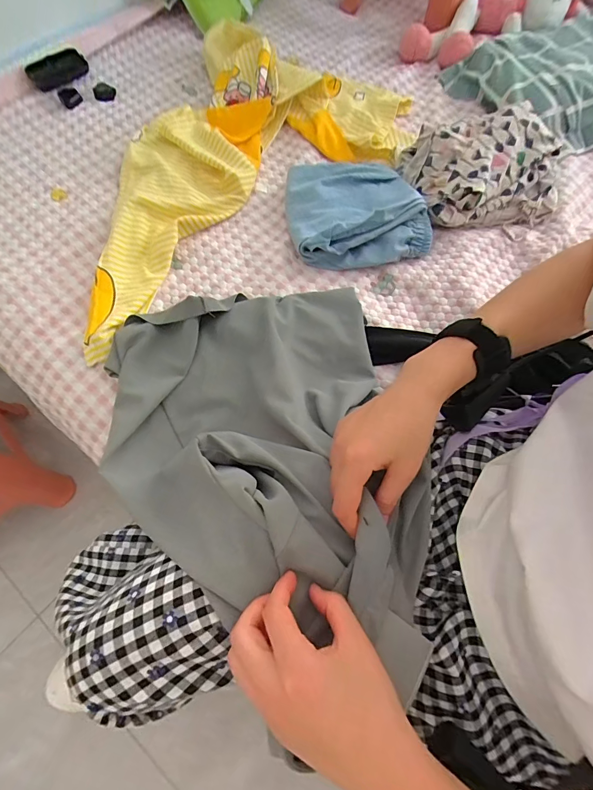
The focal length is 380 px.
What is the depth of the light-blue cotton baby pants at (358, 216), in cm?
64.7
